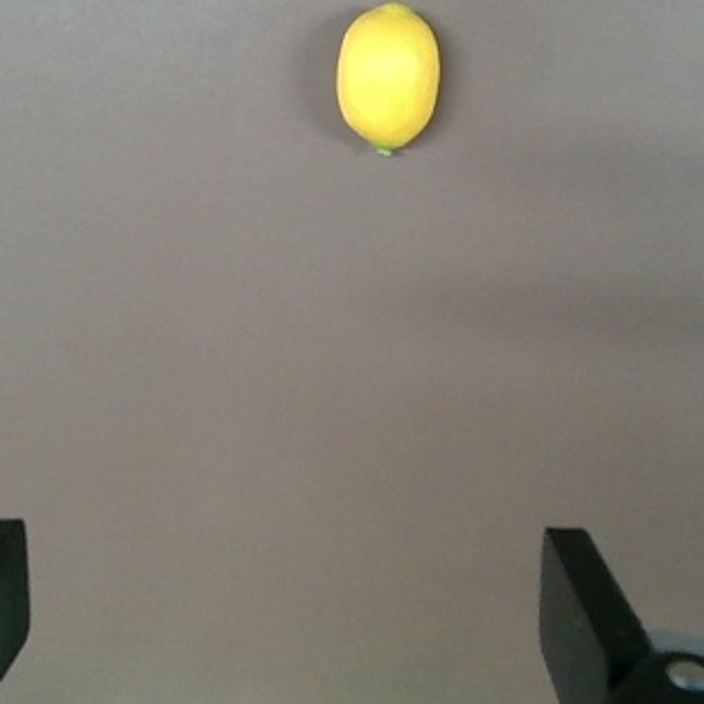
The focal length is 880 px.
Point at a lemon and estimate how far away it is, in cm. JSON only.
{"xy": [391, 50], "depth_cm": 51.3}
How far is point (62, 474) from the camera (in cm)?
64.3
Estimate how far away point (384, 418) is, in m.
0.63
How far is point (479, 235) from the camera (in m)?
0.60
